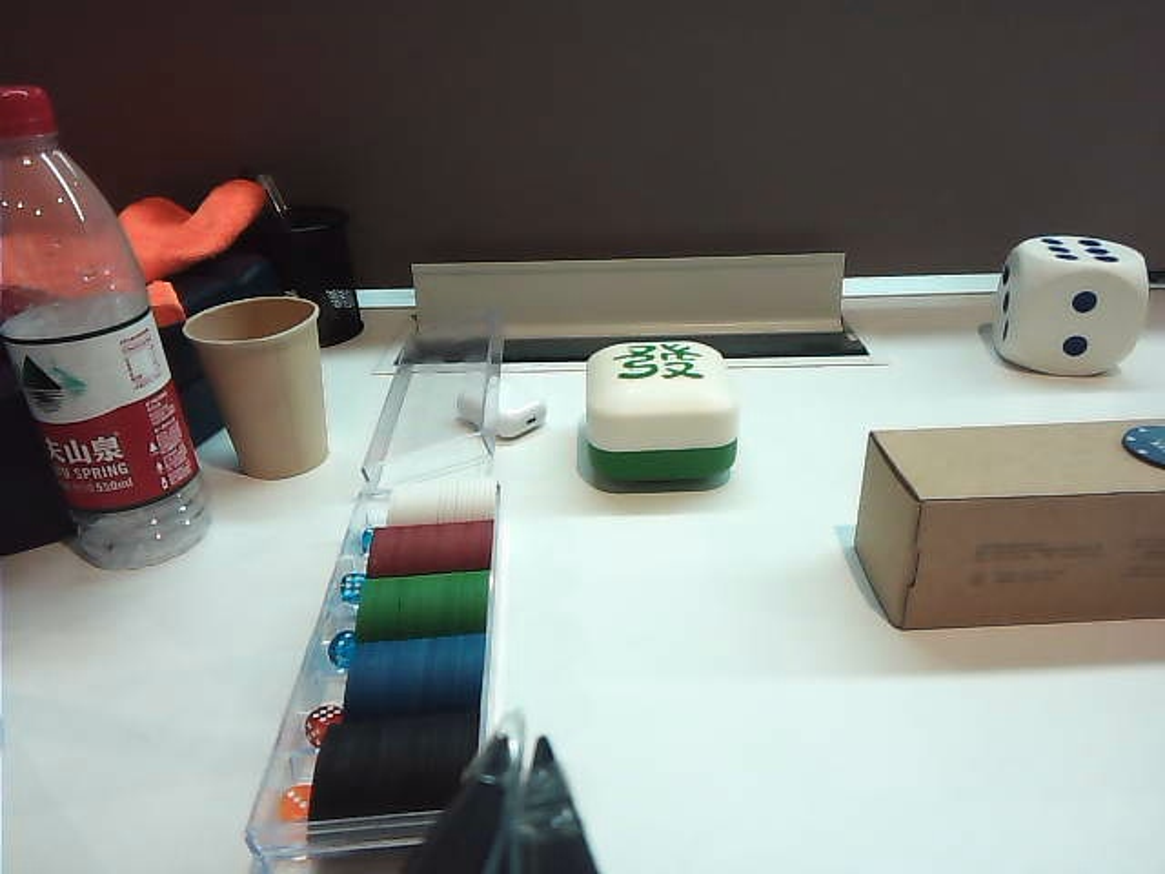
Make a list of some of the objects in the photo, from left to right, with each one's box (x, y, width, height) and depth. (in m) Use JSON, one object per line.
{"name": "plastic water bottle", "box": [0, 86, 209, 482], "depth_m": 0.372}
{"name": "black bag", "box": [0, 253, 282, 302], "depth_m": 0.439}
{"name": "orange cloth", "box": [120, 178, 146, 104], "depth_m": 0.609}
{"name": "brown paper cup", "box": [184, 297, 144, 182], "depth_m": 0.464}
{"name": "black pen holder", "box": [251, 206, 111, 140], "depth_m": 0.669}
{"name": "small dice", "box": [304, 703, 40, 45], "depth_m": 0.304}
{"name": "brown cardboard box", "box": [856, 421, 309, 207], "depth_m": 0.346}
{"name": "large white dice", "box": [992, 235, 157, 140], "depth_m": 0.573}

